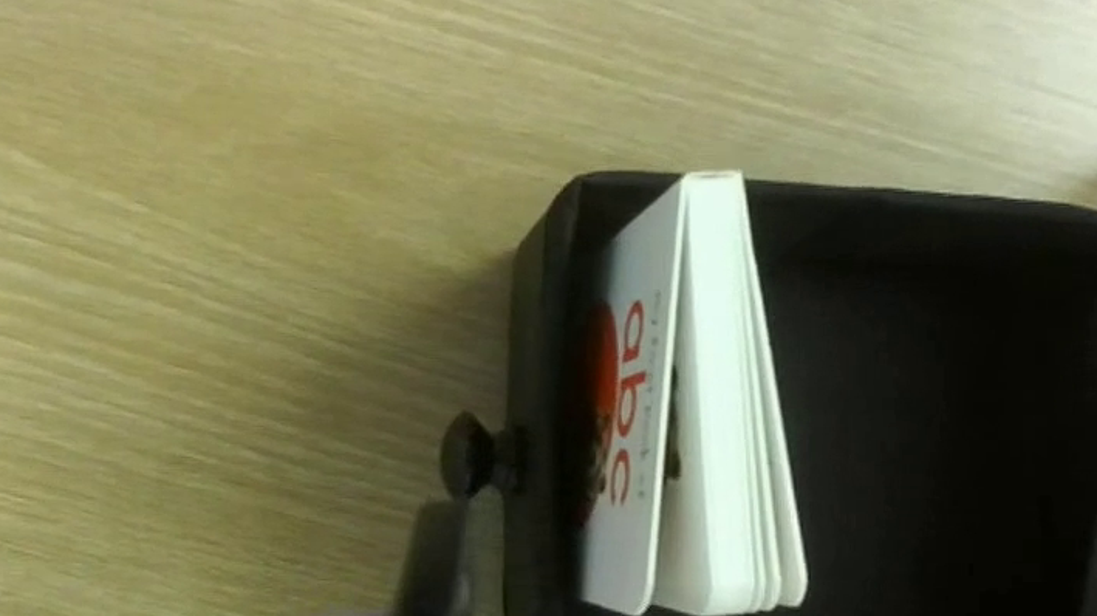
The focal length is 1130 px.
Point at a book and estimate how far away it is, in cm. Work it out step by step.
Position in the image: (690, 547)
Endpoints: (639, 215), (698, 615)
Span in the image = √((698 − 639)² + (615 − 215)²) = 404 px
Real span ≈ 8.7 cm
Depth = focal length × real span ÷ span in the image = 1130 × 8.7 ÷ 404 = 24.3 cm
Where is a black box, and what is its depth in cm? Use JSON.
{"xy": [966, 311], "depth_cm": 36.0}
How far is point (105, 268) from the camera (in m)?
0.318
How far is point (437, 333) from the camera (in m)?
0.335
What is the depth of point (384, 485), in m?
0.327
